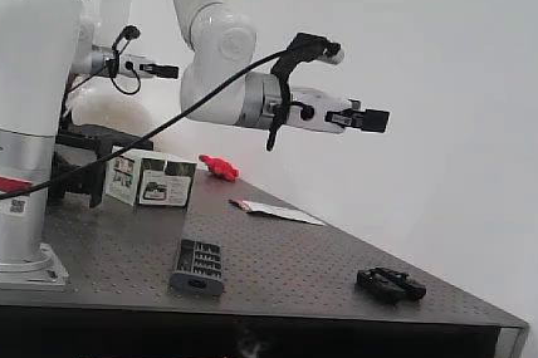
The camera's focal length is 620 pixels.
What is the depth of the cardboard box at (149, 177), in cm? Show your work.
Physical size ~ 10.2 cm
Edges: (145, 205), (154, 151)
Size in the image = sqrt((154 - 145)**2 + (205 - 151)**2) = 55 px
Distance from the camera = focal length * physical size / size in the image = 620 * 10.2 / 55 = 115.0 cm
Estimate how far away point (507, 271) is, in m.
1.030
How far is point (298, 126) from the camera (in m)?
0.862
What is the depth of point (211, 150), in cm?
199.9
